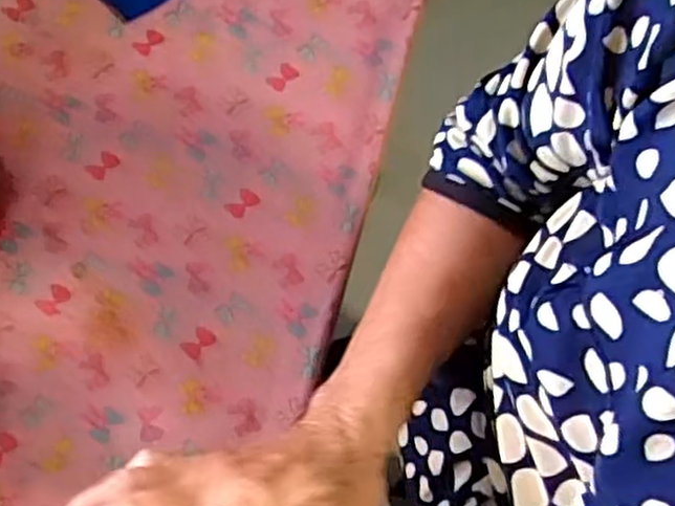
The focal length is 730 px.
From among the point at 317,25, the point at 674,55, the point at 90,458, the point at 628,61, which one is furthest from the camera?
the point at 317,25

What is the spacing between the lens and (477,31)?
1.644m

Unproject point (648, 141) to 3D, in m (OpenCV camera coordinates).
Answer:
(0.109, -0.040, 0.280)

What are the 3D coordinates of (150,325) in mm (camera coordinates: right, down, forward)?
(-192, 74, 734)

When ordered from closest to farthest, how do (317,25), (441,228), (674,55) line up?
(674,55) < (441,228) < (317,25)

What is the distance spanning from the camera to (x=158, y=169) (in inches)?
30.26

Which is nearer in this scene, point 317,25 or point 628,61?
point 628,61

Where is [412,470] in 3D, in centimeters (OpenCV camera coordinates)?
(4.3, 13.2, 46.1)

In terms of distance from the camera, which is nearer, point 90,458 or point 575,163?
point 575,163

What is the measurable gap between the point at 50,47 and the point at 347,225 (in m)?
0.385

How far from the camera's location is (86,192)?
758 millimetres

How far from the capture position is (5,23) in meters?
0.763

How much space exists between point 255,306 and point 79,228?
205mm

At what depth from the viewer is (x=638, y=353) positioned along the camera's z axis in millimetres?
271

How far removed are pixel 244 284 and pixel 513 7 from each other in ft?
3.794

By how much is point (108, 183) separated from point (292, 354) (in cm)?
26.7

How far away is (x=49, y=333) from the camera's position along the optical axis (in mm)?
717

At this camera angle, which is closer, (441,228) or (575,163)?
(575,163)

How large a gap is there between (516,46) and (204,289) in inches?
47.81

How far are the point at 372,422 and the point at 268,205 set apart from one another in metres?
0.458

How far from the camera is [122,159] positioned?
2.508ft

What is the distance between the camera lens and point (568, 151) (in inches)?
13.57

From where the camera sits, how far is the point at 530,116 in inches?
13.87
